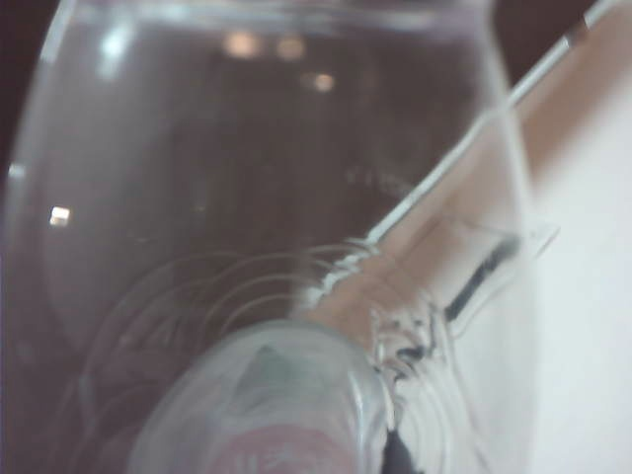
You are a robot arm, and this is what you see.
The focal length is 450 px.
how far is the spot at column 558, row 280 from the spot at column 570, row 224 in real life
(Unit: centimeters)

5.7 cm

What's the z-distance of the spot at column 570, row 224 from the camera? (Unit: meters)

0.344 m

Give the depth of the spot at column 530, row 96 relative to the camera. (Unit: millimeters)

511 mm

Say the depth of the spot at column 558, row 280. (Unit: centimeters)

31.3 cm

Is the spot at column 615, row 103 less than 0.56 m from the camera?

yep

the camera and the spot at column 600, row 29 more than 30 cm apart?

yep

